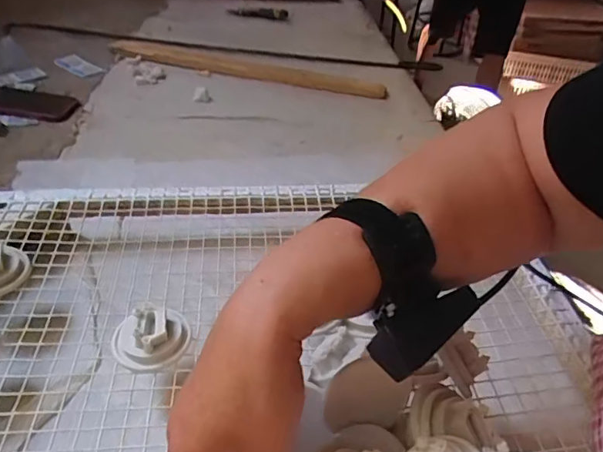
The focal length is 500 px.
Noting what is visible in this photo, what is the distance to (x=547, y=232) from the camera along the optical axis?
1.056ft

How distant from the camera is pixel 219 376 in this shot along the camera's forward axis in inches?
9.80

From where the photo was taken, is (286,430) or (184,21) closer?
(286,430)

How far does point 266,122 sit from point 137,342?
1.880 feet

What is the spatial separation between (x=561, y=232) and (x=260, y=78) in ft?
2.627

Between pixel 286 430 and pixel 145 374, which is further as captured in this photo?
pixel 145 374

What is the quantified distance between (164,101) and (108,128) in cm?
13.6

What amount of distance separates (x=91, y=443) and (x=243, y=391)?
18.4 centimetres

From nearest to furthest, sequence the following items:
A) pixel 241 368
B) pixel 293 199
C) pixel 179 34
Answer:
pixel 241 368 < pixel 293 199 < pixel 179 34

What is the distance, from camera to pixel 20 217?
537 millimetres

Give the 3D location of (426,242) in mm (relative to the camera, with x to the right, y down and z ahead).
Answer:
(71, 9, 282)

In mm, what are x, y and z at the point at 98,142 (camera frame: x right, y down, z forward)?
(-315, -129, 787)

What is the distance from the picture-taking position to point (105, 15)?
4.187 ft

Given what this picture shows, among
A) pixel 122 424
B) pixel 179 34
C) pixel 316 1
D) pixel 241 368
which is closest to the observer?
pixel 241 368

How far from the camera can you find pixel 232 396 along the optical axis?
0.247m

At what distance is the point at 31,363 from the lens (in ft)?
1.351

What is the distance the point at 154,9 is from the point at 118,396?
3.730 ft

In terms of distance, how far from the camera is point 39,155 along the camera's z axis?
0.760 meters

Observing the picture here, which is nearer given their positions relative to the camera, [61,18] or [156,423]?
[156,423]

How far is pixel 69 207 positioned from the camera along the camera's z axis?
1.838 feet

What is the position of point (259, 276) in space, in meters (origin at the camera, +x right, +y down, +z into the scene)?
(-0.022, 0.027, 0.268)

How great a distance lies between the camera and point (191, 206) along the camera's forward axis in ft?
1.896

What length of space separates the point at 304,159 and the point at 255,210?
0.741 feet
